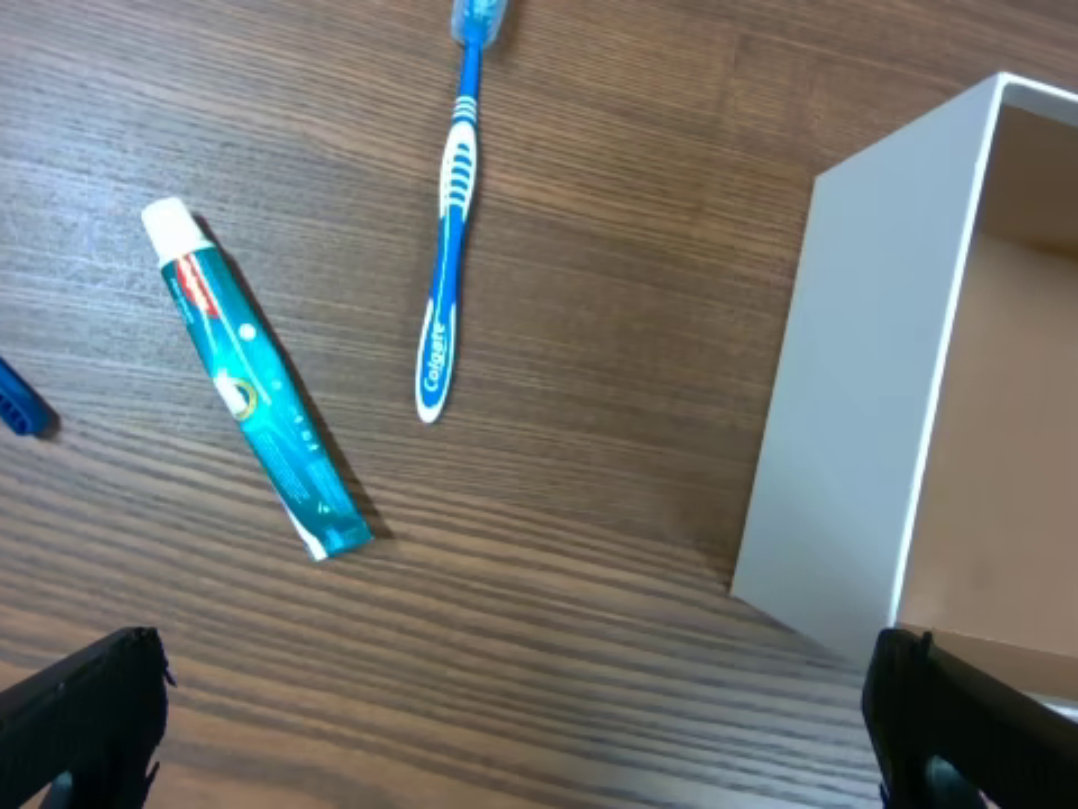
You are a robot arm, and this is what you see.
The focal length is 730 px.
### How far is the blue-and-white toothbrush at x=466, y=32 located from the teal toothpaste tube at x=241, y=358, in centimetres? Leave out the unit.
15.3

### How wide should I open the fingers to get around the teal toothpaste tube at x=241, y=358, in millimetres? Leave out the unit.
25

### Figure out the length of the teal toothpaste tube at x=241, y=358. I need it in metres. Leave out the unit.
0.144

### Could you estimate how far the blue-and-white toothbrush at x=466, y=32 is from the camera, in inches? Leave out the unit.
11.2

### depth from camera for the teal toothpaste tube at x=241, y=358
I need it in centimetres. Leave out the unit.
26.2

